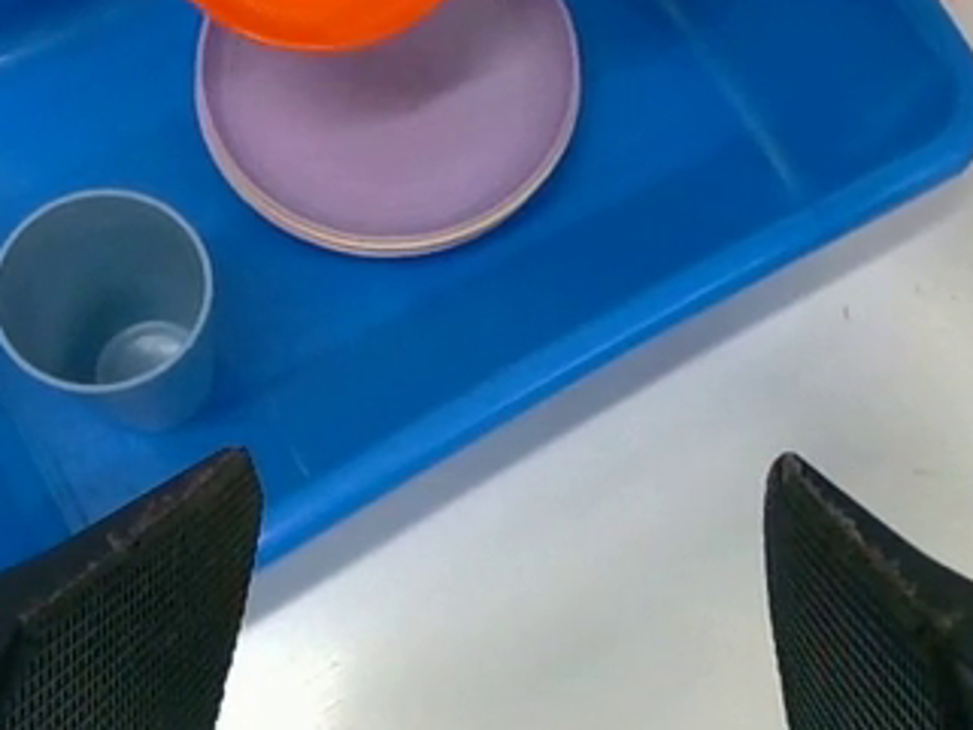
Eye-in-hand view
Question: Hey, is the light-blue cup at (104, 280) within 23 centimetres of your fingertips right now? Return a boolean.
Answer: False

